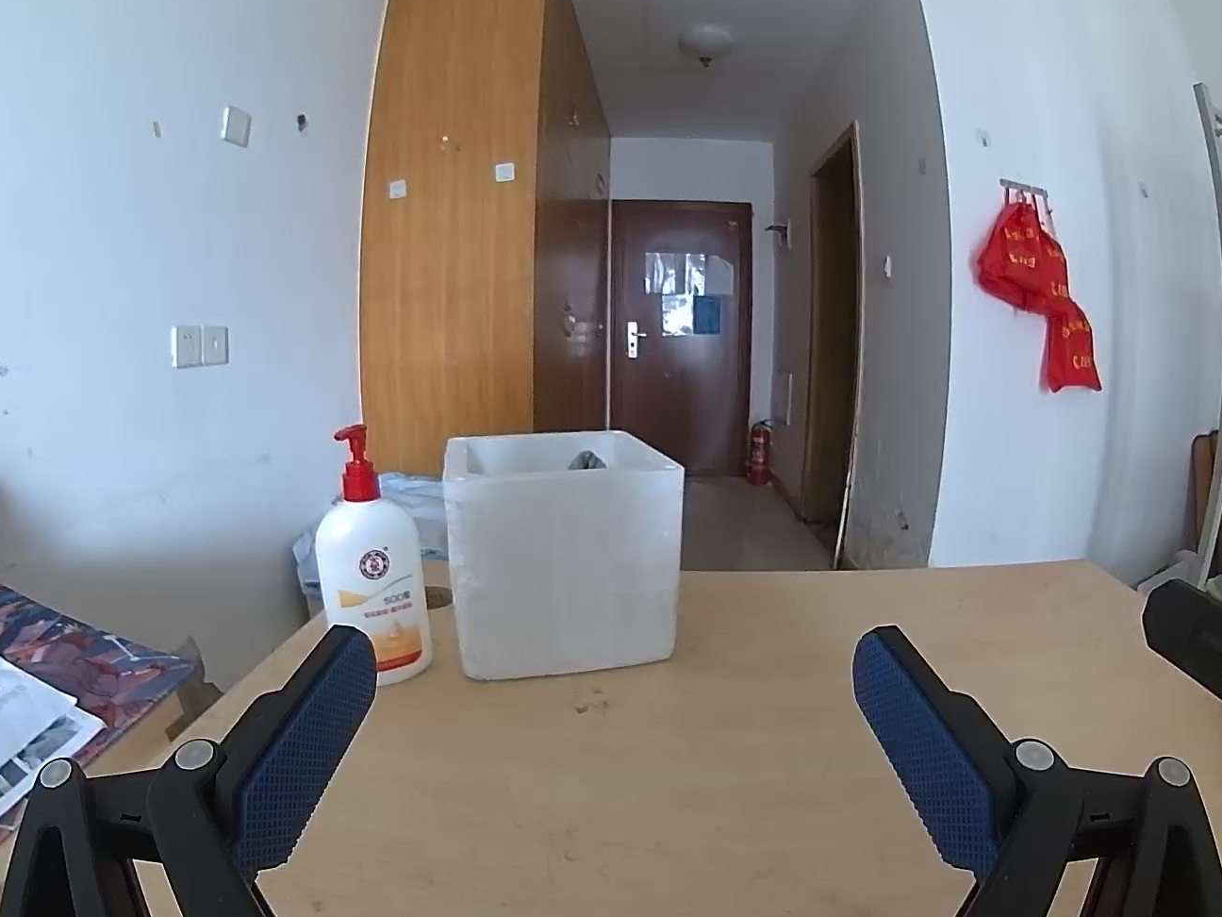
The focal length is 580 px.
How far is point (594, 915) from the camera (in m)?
0.21
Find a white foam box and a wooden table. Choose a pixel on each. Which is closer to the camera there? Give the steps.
White foam box: pixel (568, 555), depth ≈ 40.3 cm
Wooden table: pixel (657, 795), depth ≈ 29.4 cm
Depths: 29.4 < 40.3
Closer to the camera: wooden table
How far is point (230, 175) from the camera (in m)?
0.98
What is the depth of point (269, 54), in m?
0.99
